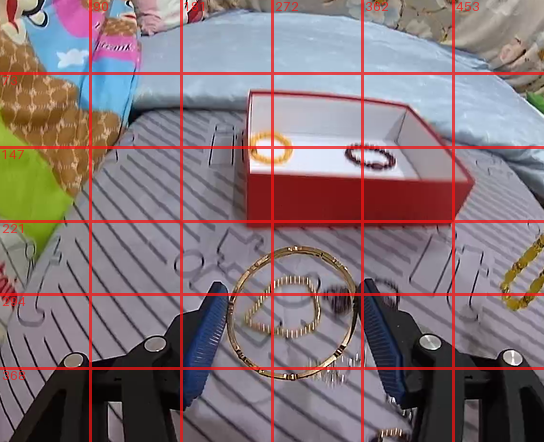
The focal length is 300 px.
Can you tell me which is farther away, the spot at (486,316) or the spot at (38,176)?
The spot at (38,176), by depth.

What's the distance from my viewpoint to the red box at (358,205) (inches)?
10 inches or so.

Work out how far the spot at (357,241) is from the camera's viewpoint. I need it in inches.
11 inches, roughly.

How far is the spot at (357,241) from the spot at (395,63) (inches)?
The distance is about 25 inches.

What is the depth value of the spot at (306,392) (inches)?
About 7 inches from the camera.

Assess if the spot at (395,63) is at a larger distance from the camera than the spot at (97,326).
Yes

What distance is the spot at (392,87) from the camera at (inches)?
Around 20 inches.

